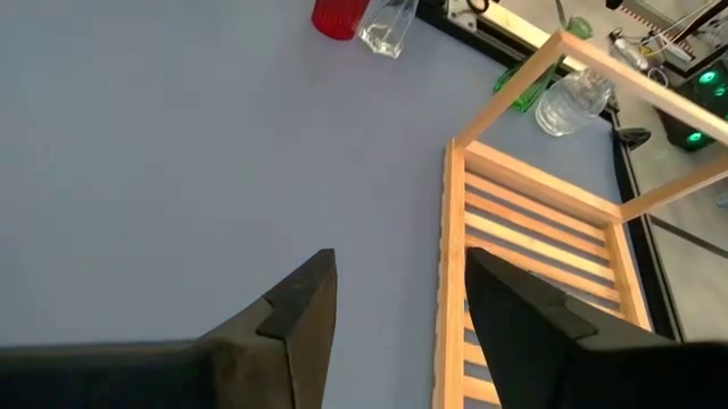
1. In this image, is the spot at pixel (572, 195) over 90 cm away from the camera?
A) Yes
B) No
B) No
2. Compared with the spot at pixel (240, 291), is the spot at pixel (130, 77) closer to the camera?
A) No
B) Yes
A) No
3. In this image, is the spot at pixel (261, 202) over 20 cm away from the camera?
A) Yes
B) No
A) Yes
